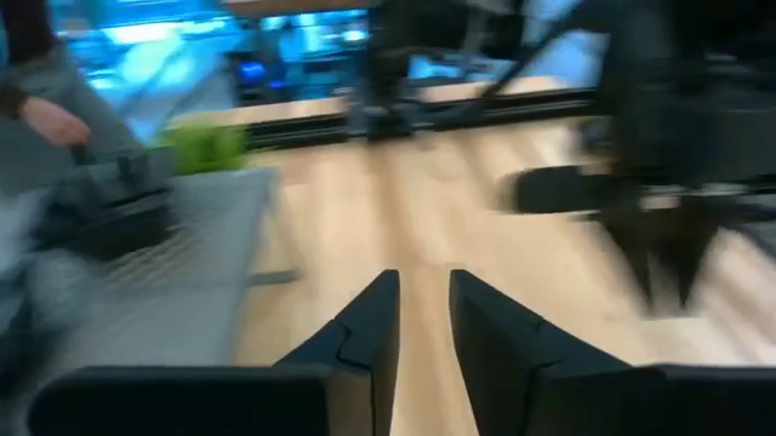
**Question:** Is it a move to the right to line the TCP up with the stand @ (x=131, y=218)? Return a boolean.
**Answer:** false

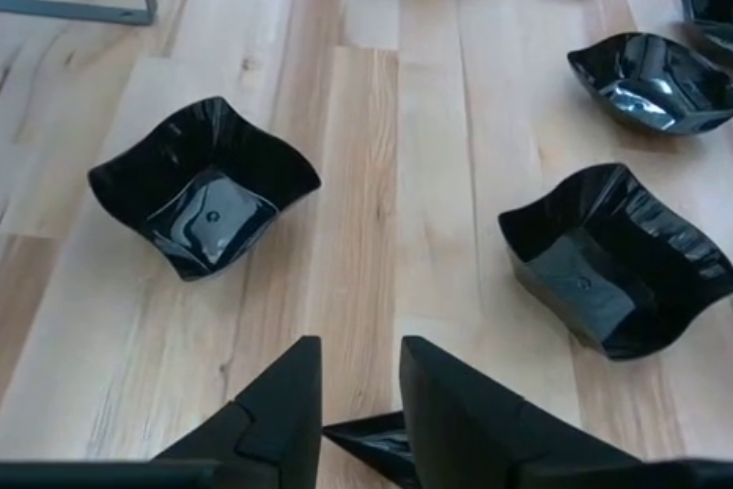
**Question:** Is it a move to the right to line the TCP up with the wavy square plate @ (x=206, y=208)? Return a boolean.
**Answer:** false

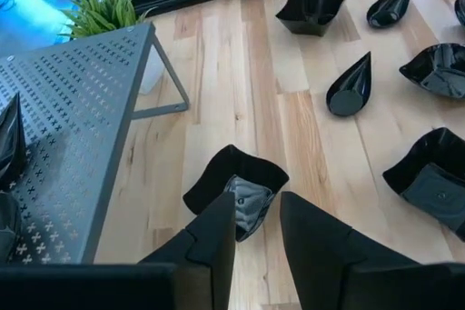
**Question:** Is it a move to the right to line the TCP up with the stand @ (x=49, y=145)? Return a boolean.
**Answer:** false

